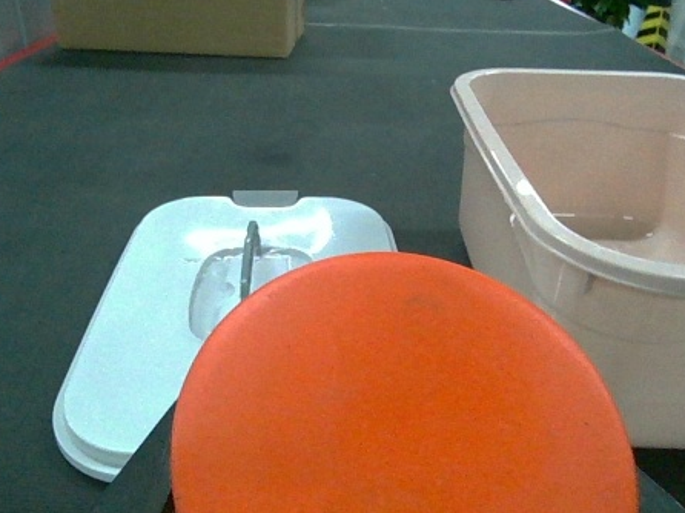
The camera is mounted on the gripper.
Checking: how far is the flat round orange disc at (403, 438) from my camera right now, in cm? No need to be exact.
Roughly 6 centimeters from the viewpoint.
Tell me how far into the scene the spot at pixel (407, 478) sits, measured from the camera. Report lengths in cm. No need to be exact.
I'd say 6 centimeters.
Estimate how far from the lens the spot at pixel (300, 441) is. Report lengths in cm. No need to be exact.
Looks like 6 centimeters.
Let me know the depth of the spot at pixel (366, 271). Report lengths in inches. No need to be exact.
The spot at pixel (366, 271) sits about 3 inches away.
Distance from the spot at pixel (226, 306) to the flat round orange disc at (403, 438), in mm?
Approximately 417 millimeters.
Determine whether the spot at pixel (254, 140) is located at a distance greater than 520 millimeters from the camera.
Yes.
